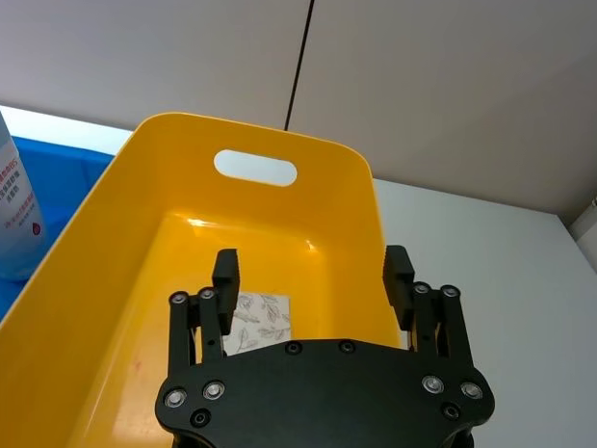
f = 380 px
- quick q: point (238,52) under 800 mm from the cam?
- Yes
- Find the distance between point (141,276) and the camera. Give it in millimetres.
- Point (141,276) is at a depth of 310 mm.
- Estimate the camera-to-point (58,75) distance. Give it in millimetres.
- The camera is separated from point (58,75) by 451 mm.
